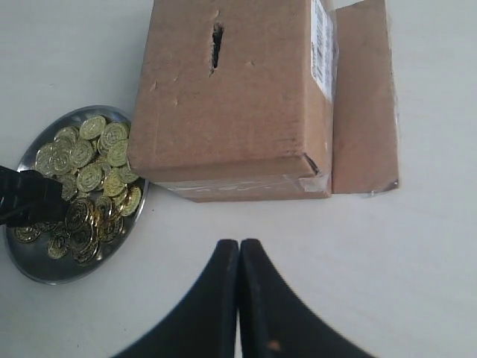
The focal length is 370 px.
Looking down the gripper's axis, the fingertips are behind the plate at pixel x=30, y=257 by 9.9 inches.
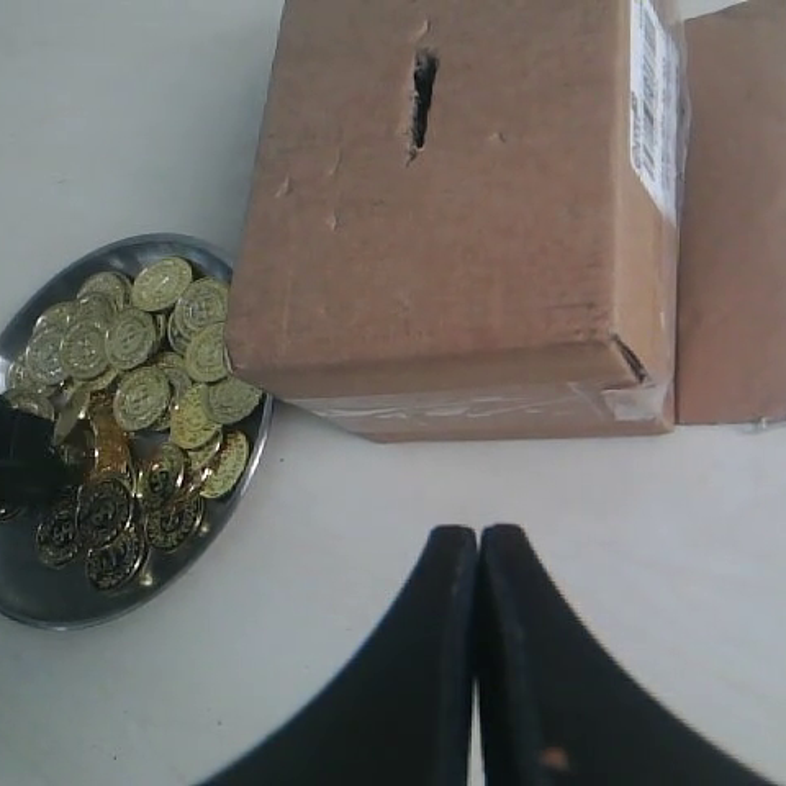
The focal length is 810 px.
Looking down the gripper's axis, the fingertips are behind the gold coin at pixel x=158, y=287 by 12.6 inches.
